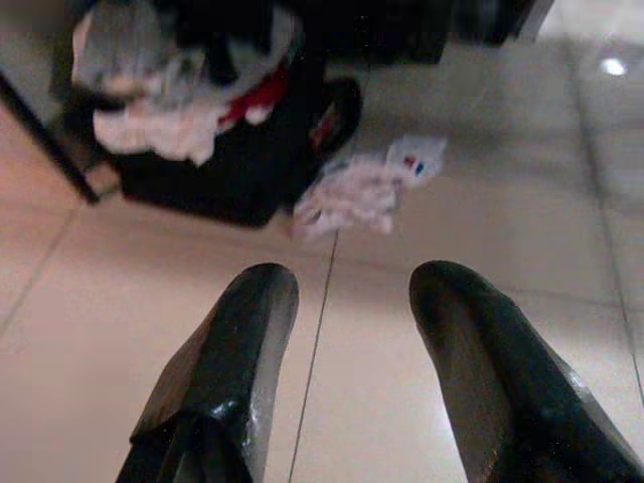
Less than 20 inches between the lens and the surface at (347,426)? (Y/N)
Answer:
N
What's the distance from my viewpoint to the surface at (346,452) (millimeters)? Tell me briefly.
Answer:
Seen from the camera, the surface at (346,452) lies at a depth of 604 millimeters.
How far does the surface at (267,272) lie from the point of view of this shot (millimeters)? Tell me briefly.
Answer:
The camera is separated from the surface at (267,272) by 91 millimeters.
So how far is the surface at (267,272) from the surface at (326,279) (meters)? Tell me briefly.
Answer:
The distance of the surface at (267,272) from the surface at (326,279) is about 0.676 meters.
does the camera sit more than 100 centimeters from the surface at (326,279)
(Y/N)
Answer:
N
